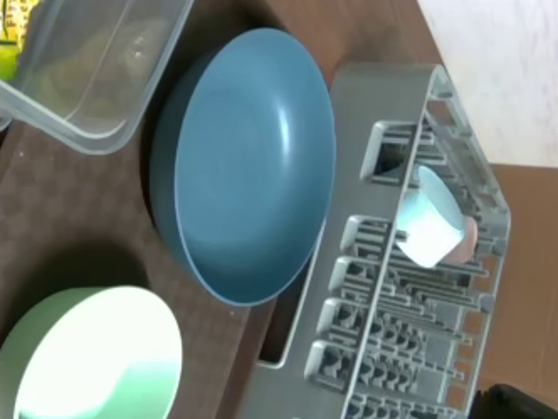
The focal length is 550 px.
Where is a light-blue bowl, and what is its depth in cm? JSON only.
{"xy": [244, 142], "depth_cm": 44.7}
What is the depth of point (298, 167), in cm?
47.9
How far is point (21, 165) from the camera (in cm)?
29.9
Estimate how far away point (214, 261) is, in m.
0.428
